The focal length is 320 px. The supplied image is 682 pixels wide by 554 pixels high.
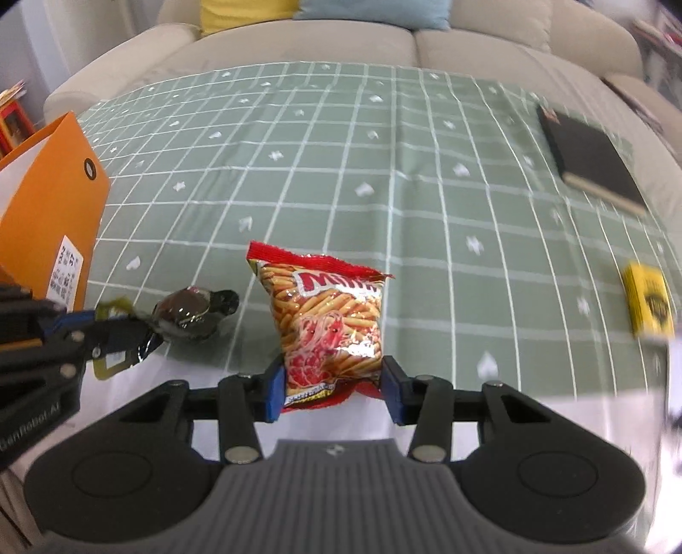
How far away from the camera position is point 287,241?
0.790 ft

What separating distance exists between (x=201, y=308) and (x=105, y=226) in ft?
0.682

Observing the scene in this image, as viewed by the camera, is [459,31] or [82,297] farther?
[459,31]

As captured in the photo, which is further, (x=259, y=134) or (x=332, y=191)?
(x=259, y=134)

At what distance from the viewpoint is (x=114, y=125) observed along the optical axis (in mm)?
414

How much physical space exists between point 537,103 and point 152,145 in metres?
0.596

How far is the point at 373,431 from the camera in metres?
0.166

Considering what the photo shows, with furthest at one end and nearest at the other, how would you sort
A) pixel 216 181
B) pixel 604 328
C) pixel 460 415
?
pixel 216 181
pixel 604 328
pixel 460 415

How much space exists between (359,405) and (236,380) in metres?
0.102

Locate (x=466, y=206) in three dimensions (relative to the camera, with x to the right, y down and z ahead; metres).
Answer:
(0.112, -0.070, 0.256)

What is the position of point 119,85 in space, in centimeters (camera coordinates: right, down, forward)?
(-57.6, -53.3, 56.5)

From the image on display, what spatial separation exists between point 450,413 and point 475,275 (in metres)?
0.169

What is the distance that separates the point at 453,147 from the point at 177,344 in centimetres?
32.1

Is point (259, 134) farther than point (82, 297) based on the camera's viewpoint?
Yes

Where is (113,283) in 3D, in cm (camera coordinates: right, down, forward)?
(-19.4, -0.3, 22.8)

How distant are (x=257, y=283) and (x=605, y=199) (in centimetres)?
38.9

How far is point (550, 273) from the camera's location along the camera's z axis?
0.217 m

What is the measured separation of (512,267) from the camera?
0.222 metres

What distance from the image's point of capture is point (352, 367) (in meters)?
0.127

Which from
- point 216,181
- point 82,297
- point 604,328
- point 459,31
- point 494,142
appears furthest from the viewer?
point 459,31

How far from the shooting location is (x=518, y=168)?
287mm

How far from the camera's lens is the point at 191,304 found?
6.62 inches

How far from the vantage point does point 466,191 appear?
26.8 cm
